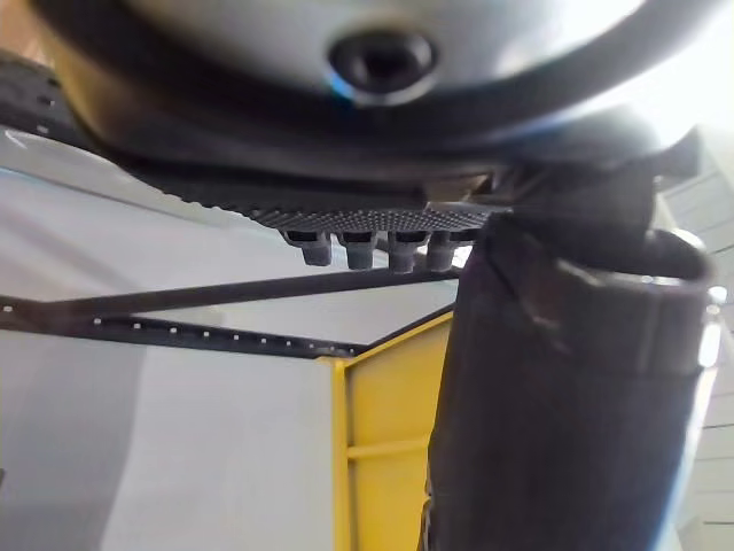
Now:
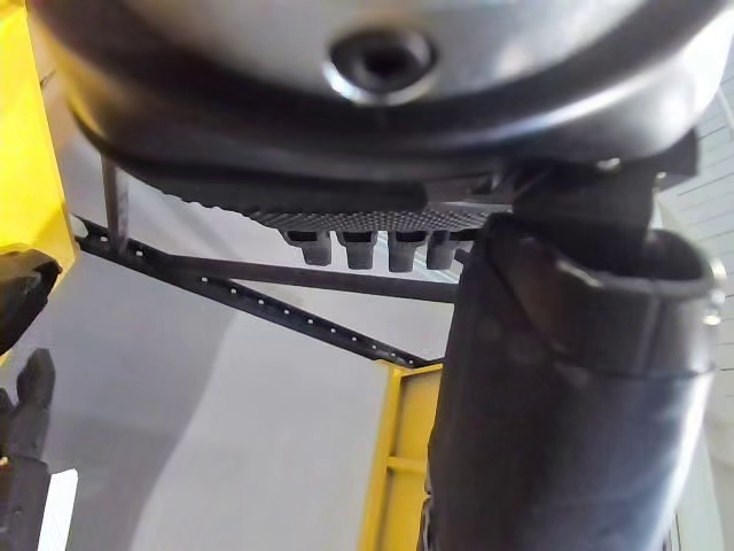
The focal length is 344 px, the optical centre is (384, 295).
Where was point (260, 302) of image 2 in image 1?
[173, 331]
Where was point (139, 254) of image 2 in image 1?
[10, 309]
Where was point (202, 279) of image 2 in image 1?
[94, 321]
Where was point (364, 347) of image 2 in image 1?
[300, 349]
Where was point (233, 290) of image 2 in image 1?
[136, 326]
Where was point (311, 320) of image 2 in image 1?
[236, 336]
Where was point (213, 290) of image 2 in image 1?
[113, 331]
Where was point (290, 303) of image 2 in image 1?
[209, 324]
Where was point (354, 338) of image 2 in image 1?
[289, 342]
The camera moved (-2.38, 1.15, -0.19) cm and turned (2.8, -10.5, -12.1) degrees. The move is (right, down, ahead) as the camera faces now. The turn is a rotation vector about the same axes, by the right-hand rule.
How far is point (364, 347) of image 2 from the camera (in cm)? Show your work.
Same point in image 1: (300, 349)
Lens distortion: small
Without the rotation = (300, 349) rotated by (-2.8, 10.5, 12.1) degrees = (353, 352)
Shift in x = 353 - 364 = -11 px
Pixels from centre = 353 - 384 = -31 px
Depth = (focal length × move right - pixels from centre × move ahead) / shift = (344 × (-2.38) - (-31) × (-0.19)) / (-11) = (-818.72 - 5.89) / (-11) = -824.61 / (-11) = 75.0 cm
